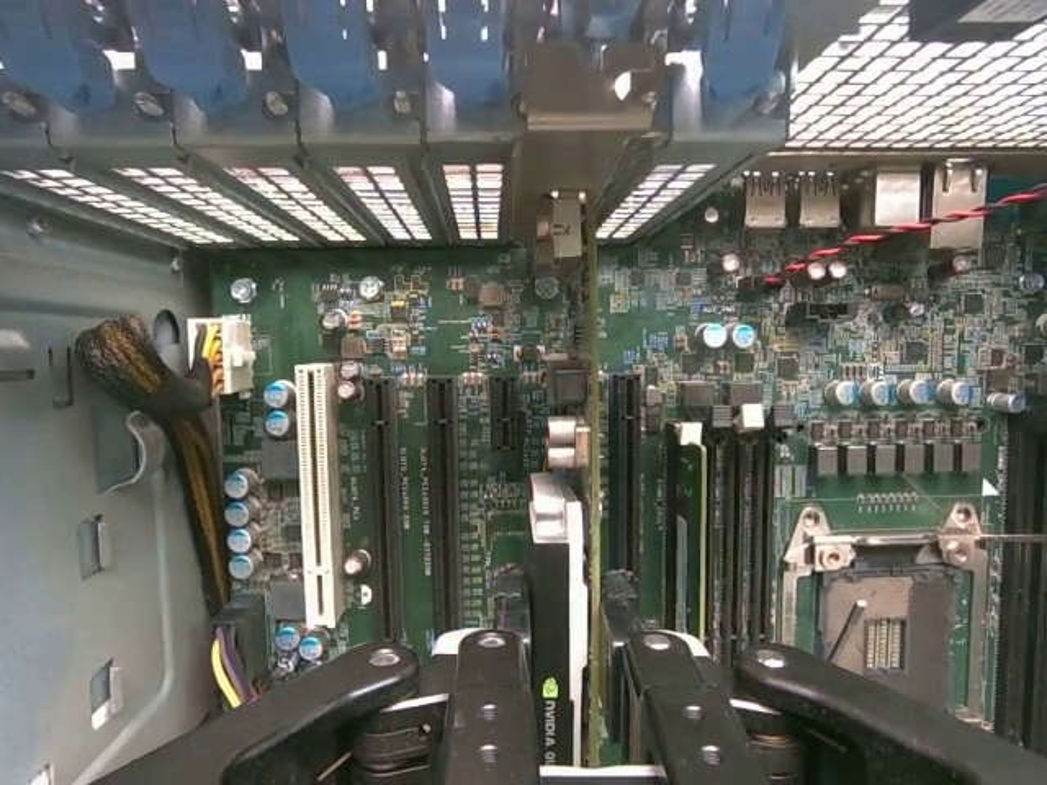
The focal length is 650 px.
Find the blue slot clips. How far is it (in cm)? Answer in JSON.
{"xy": [465, 48], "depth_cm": 9.4}
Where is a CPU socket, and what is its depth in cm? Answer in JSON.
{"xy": [890, 604], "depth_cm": 22.9}
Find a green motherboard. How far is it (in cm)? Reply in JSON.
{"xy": [820, 375], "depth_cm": 22.3}
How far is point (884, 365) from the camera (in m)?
0.224
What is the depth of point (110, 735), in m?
0.164
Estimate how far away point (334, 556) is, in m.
0.212
